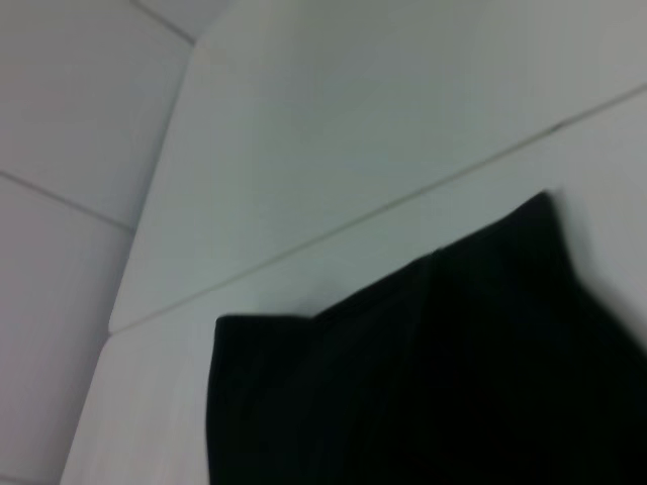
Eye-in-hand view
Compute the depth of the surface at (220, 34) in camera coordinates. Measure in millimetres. The camera is 1038 millimetres from the surface at (220, 34).
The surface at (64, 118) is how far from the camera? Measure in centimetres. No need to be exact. The surface at (64, 118) sits about 94 centimetres away.
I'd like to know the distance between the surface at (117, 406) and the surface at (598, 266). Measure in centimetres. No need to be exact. Close to 59 centimetres.
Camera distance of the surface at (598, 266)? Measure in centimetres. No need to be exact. Its depth is about 31 centimetres.
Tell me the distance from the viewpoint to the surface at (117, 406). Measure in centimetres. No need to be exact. Maybe 72 centimetres.
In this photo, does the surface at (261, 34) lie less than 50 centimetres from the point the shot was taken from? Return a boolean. false
